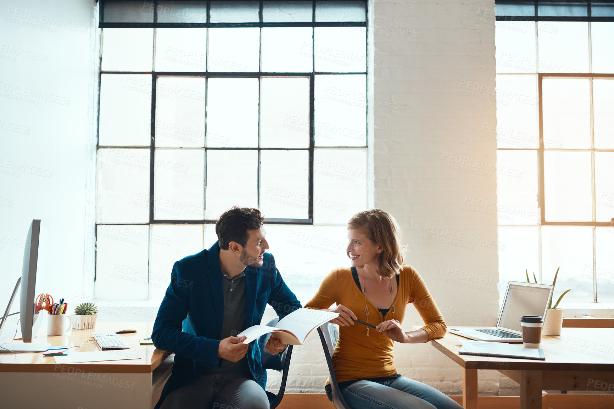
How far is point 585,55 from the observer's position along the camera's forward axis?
325 centimetres

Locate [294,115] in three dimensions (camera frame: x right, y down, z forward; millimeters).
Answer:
(-96, -675, 3176)

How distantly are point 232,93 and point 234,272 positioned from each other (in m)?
1.67

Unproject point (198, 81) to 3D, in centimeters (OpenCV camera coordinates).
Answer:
(-83, -94, 319)

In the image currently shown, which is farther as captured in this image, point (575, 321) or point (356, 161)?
point (356, 161)

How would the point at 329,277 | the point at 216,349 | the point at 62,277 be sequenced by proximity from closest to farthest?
1. the point at 216,349
2. the point at 329,277
3. the point at 62,277

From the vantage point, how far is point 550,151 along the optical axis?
10.4 ft

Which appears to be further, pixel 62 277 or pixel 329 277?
pixel 62 277

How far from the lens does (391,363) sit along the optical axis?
199 centimetres

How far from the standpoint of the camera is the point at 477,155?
2883 millimetres

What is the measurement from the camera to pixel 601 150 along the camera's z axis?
125 inches

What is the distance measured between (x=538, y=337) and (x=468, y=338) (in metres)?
0.33

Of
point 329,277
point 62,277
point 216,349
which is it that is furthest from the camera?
point 62,277

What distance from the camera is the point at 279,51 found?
10.5ft

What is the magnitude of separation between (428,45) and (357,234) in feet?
5.32

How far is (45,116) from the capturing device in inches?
102

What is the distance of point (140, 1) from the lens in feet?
10.6

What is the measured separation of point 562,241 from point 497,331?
138cm

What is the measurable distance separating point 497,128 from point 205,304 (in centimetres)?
248

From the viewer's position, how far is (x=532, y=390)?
169 centimetres

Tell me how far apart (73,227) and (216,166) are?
3.51ft

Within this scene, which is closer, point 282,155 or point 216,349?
point 216,349

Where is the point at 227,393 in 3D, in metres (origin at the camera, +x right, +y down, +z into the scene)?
(-0.33, 0.80, 1.77)
